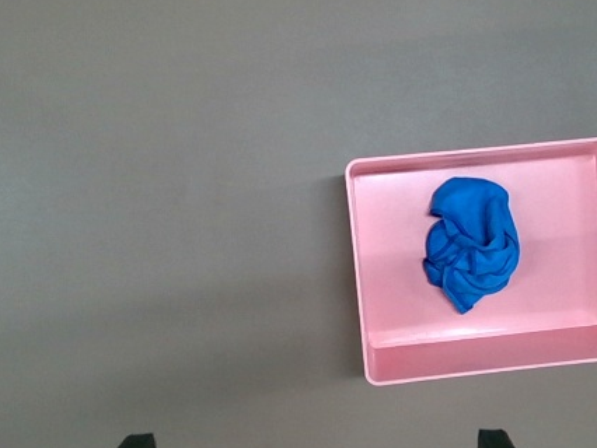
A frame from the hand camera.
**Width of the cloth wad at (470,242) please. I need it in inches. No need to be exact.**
Probably around 4in.

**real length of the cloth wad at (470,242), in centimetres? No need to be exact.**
It's 16cm long.

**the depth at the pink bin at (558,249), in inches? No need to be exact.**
26in from the camera.

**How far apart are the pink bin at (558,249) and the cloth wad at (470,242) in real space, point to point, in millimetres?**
Close to 124mm.

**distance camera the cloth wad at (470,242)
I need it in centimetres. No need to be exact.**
Its depth is about 63cm.

